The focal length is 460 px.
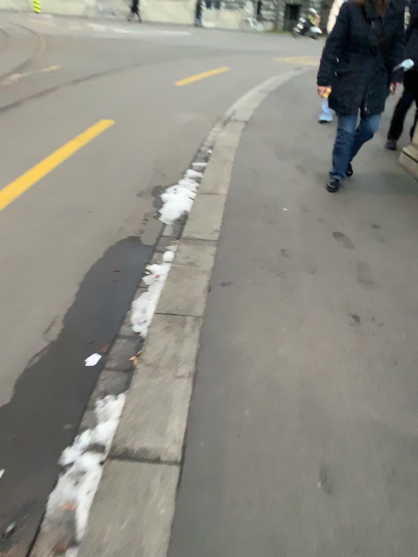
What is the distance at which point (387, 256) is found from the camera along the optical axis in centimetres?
274

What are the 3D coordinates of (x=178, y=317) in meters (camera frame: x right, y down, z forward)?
(-0.14, 0.21, 2.15)

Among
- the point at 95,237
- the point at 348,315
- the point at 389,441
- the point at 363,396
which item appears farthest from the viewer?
the point at 95,237

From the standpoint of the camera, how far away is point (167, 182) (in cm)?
393

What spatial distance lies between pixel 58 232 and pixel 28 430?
1640 millimetres

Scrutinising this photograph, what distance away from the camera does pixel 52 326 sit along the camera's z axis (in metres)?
2.21

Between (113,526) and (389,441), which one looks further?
(389,441)

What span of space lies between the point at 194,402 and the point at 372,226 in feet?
6.54

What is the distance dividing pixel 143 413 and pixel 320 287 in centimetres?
121

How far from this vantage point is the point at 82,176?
13.0ft

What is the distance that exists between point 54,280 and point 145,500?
59.0 inches

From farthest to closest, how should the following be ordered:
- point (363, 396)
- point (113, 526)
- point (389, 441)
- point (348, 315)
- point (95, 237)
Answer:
point (95, 237), point (348, 315), point (363, 396), point (389, 441), point (113, 526)

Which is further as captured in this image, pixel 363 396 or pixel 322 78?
pixel 322 78

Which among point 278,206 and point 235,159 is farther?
point 235,159

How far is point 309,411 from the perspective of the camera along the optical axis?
1.69m

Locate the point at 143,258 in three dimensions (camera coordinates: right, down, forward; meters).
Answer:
(-0.40, -0.08, 2.82)

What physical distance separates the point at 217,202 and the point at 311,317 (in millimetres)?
1460

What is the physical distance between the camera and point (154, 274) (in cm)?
266

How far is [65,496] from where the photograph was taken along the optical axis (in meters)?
1.47

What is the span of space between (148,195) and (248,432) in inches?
97.7

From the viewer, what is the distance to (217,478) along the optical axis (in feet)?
4.72

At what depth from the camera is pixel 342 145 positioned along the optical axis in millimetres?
3594

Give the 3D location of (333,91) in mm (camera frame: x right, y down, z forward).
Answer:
(930, -1348, 3420)
